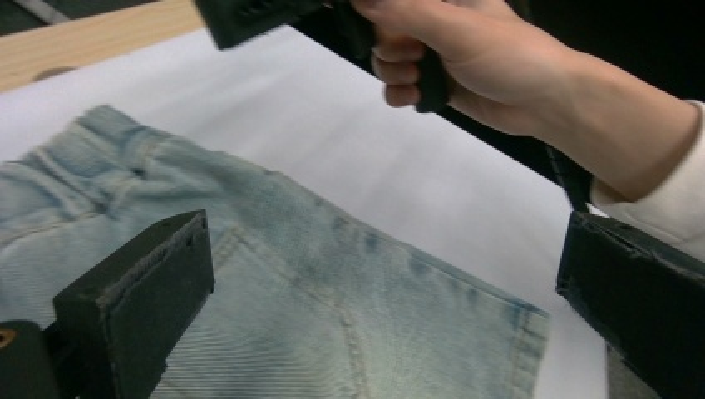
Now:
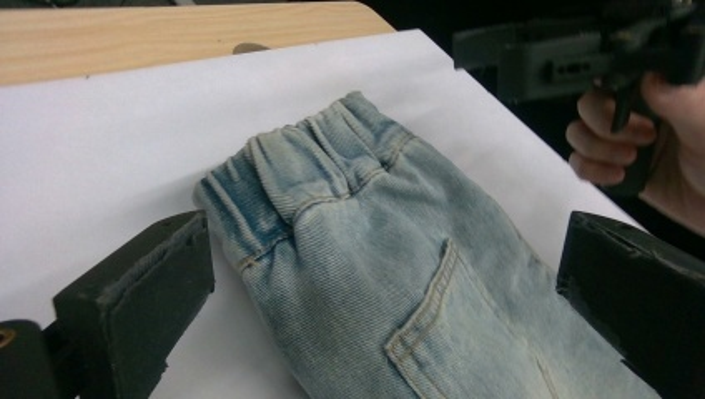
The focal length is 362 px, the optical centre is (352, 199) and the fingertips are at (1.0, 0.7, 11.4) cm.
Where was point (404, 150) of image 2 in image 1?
[154, 153]
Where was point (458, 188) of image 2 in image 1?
[226, 175]
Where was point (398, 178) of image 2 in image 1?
[155, 182]
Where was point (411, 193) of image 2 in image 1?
[173, 193]
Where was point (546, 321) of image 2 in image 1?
[354, 277]
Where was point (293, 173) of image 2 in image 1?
[3, 211]
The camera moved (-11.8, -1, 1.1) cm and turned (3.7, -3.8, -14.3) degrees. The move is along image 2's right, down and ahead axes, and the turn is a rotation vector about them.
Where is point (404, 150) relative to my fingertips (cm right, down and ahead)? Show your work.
Same point in image 1: (154, 153)
Lens distortion: small
With the camera's turn undone = (154, 153) rotated by (-3.7, 3.8, 14.3) degrees = (199, 135)
Shift in x = 199 - 404 = -205 px
Pixels from centre = 199 - 352 = -153 px
Depth = (focal length * move right - pixels from centre * move ahead) / shift = (362 * (-11.8) - (-153) * 1.1) / (-205) = (-4271.6 - (-168.3)) / (-205) = -4103.3 / (-205) = 20.0 cm
Right of the camera = (x - centre x) * depth / focal length = (404 - 352) * 20.0 / 362 = 2.9 cm
Down from the camera = (y - centre y) * depth / focal length = (150 - 199) * 20.0 / 362 = -2.7 cm
From the fingertips = (right, down, depth) - fingertips = (2.9, -2.7, 20.0) - (1.0, 0.7, 11.4) = (1.9, -3.4, 8.6) cm
Between the fingers? no
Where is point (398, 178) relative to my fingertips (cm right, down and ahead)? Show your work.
Same point in image 1: (155, 182)
Lens distortion: small
With the camera's turn undone = (155, 182) rotated by (-3.7, 3.8, 14.3) degrees = (193, 162)
Shift in x = 193 - 398 = -205 px
Pixels from centre = 193 - 352 = -159 px
Depth = (focal length * move right - pixels from centre * move ahead) / shift = (362 * (-11.8) - (-159) * 1.1) / (-205) = (-4271.6 - (-174.9)) / (-205) = -4096.7 / (-205) = 20.0 cm
Right of the camera = (x - centre x) * depth / focal length = (398 - 352) * 20.0 / 362 = 2.5 cm
Down from the camera = (y - centre y) * depth / focal length = (178 - 199) * 20.0 / 362 = -1.2 cm
From the fingertips = (right, down, depth) - fingertips = (2.5, -1.2, 20.0) - (1.0, 0.7, 11.4) = (1.5, -1.9, 8.6) cm
Between the fingers? no
